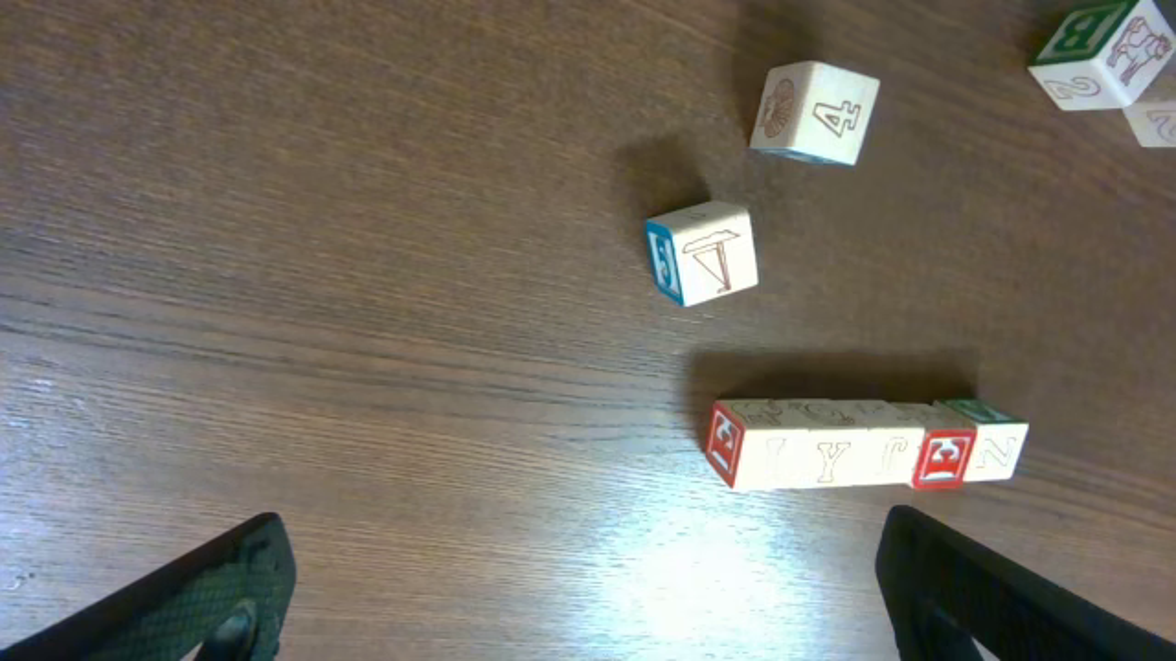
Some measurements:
<question>To reach the snail block at (x=818, y=98), which vertical direction in the picture must the line drawing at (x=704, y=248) travel?</question>
<answer>up</answer>
<question>Is the snail block at (x=818, y=98) narrow enough for the robot's fingers, which open to 0.7 inches?</question>
<answer>No</answer>
